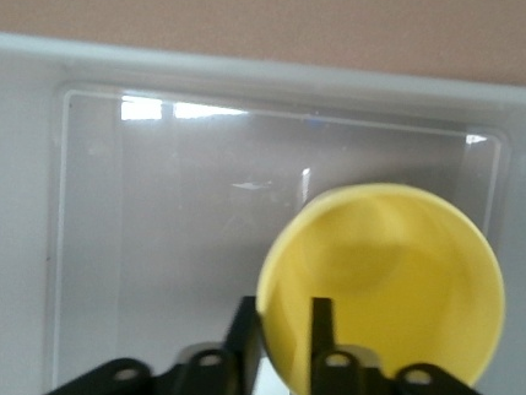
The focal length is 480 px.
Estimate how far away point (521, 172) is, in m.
0.23
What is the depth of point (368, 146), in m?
0.23
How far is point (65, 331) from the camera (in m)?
0.24
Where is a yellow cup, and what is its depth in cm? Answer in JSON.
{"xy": [407, 271], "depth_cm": 20.6}
